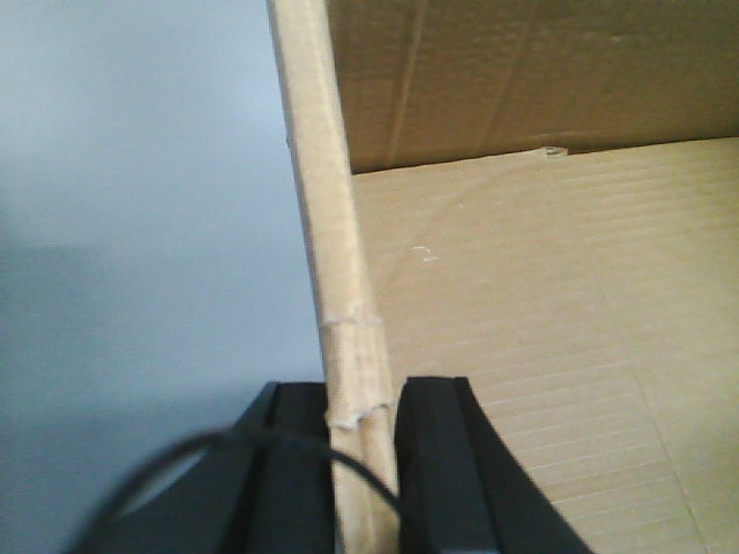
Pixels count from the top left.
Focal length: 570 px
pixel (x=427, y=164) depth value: 13.3 inches
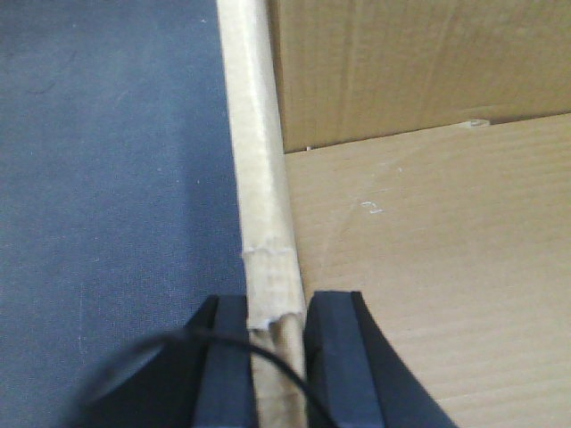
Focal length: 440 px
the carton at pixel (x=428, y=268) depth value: 11.2 inches
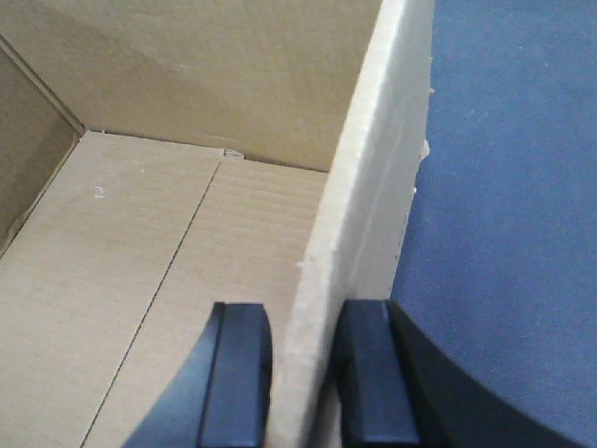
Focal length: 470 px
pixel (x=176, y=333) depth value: 12.0 inches
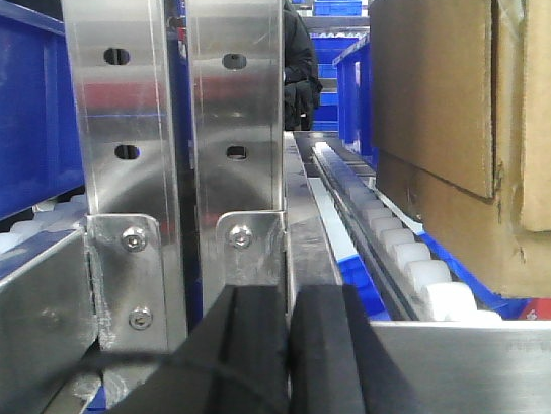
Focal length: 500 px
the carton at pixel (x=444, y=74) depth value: 11.9 inches
